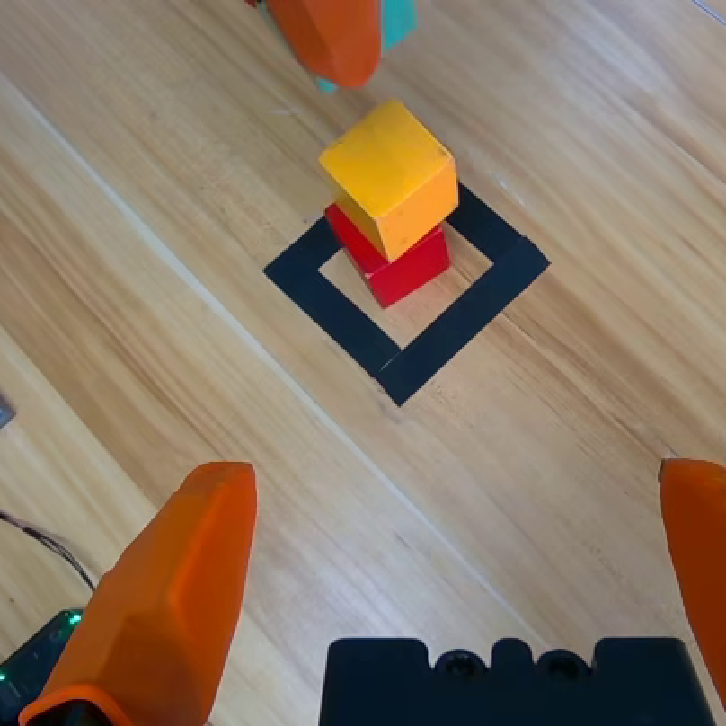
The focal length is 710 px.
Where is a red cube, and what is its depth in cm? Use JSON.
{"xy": [392, 279], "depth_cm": 32.3}
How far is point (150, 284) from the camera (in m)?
0.363
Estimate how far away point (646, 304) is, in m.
0.336
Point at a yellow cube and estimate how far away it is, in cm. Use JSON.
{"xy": [389, 169], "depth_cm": 27.3}
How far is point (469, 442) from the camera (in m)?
0.333
